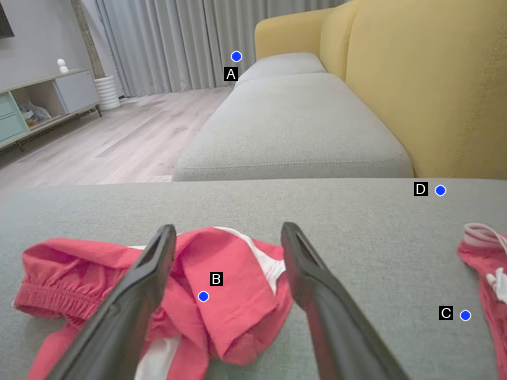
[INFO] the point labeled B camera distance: 20 centimetres
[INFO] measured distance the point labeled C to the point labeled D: 22 centimetres
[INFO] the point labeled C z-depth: 22 centimetres
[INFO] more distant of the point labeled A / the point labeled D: the point labeled A
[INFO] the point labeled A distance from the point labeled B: 372 centimetres
